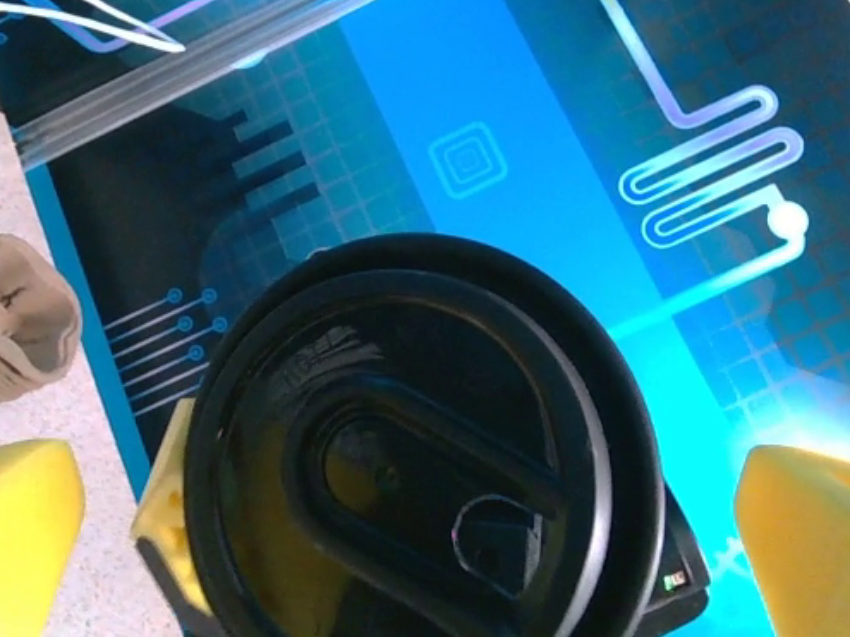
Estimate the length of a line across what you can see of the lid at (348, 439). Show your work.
Real size ≈ 7.3 cm
Edge pixels: (189, 439), (607, 439)
Size in the image = 607 − 189 = 418 px
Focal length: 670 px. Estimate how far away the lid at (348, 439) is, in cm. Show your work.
Depth = focal length × real size / size in the image = 670 × 7.3 / 418 = 11.7 cm
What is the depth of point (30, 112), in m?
0.802
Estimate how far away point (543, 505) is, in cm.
9.9
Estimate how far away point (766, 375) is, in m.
0.689
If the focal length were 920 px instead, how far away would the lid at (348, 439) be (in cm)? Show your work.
Depth = focal length × real size / size in the image = 920 × 7.3 / 418 = 16.1 cm
